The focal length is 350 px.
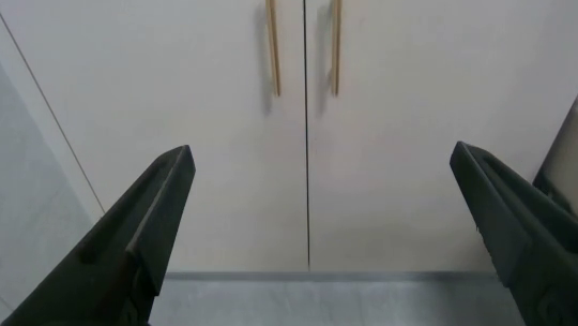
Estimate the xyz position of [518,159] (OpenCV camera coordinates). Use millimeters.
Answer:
(379, -6, 563)

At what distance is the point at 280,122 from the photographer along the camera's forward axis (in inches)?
21.32

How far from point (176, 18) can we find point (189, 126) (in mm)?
159

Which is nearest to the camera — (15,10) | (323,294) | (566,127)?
(15,10)

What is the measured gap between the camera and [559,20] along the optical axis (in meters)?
0.432

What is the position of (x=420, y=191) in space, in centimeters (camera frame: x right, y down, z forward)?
(23.3, 5.1, 61.5)

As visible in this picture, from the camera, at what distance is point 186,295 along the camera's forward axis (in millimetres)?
841

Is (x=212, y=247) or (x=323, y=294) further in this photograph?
(x=323, y=294)

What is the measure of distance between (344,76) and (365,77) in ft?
0.099

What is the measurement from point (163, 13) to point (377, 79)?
29.5 cm

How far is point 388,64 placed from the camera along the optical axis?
478 mm

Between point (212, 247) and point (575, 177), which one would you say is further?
point (212, 247)

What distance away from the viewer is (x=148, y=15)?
45.3 cm

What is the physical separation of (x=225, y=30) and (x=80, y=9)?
18.3 cm

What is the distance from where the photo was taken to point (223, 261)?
75.3cm

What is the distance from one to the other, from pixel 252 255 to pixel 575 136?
608 millimetres

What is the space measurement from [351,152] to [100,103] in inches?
15.47

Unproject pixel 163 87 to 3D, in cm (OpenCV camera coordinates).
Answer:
(-18.1, -10.8, 51.1)

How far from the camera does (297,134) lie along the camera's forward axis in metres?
0.554

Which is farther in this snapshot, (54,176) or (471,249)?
(471,249)

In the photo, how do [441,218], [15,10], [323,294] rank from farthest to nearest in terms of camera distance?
[323,294] → [441,218] → [15,10]

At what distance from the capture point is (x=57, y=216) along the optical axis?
0.602m

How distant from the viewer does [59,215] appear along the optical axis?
607 millimetres
